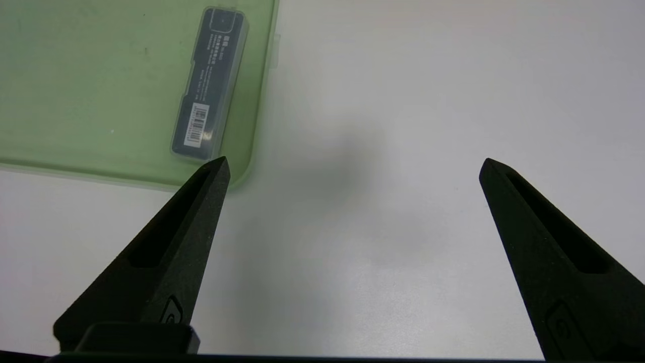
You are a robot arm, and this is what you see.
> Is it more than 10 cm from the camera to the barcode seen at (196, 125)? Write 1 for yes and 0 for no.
1
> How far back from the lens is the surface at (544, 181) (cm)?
26.3 cm.
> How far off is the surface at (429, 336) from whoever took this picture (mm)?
253 mm.
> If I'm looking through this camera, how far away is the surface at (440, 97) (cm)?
27.1 cm.
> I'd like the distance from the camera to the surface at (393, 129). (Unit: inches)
10.6 in.
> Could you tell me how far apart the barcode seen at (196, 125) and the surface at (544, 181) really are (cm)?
28.1 cm.
